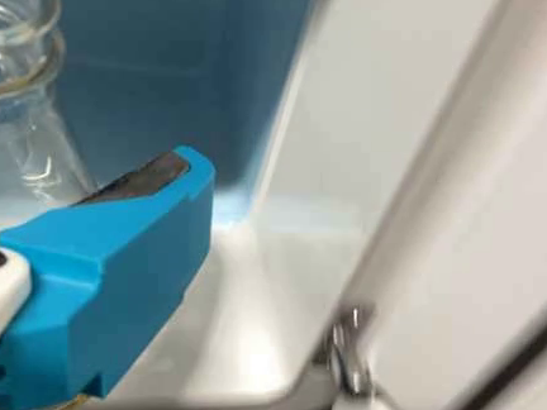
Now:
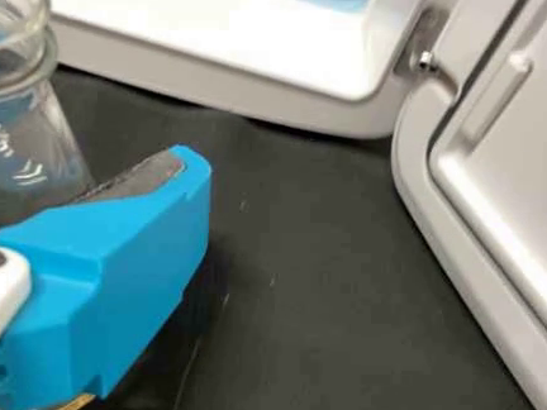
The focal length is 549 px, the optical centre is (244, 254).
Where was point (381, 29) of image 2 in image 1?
[280, 286]
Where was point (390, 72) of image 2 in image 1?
[309, 366]
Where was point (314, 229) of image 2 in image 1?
out of view
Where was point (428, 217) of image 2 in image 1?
out of view
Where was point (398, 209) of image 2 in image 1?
out of view
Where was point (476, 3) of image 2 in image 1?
[423, 334]
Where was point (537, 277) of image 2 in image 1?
out of view
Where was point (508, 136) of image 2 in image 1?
out of view
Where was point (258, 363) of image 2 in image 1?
out of view
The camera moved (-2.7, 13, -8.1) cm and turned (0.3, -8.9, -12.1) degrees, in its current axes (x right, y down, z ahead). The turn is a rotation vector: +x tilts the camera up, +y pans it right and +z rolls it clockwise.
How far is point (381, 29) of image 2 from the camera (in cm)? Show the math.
Same point in image 1: (280, 286)
Lens distortion: small
Without the rotation = (280, 286) rotated by (-0.3, 8.9, 12.1) degrees = (359, 306)
Shift in y = 306 - 29 = 277 px
Pixels from centre = 306 - 254 = 52 px
Depth = (focal length * move down - pixels from centre * move ahead) / shift = (549 * 13 - 52 * (-8.1)) / 277 = (7137 - (-421.2)) / 277 = 7558.2 / 277 = 27.3 cm
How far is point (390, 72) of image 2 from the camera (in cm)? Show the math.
Same point in image 1: (309, 366)
Lens distortion: small
Without the rotation = (309, 366) rotated by (-0.3, 8.9, 12.1) degrees = (371, 393)
Shift in y = 393 - 72 = 321 px
Pixels from centre = 393 - 254 = 139 px
Depth = (focal length * move down - pixels from centre * move ahead) / shift = (549 * 13 - 139 * (-8.1)) / 321 = (7137 - (-1125.9)) / 321 = 8262.9 / 321 = 25.7 cm
